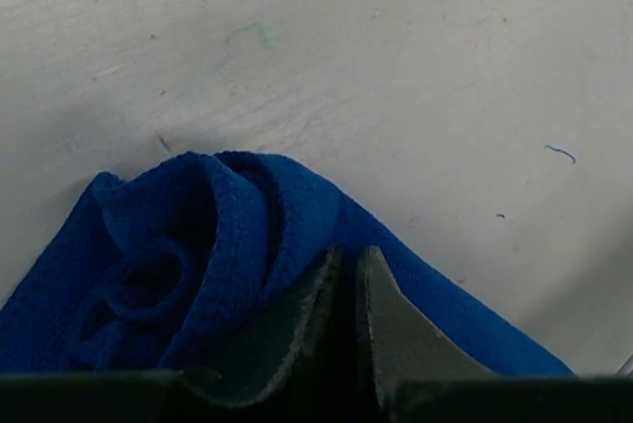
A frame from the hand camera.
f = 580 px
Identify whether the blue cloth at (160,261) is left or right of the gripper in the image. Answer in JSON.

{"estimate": "left"}

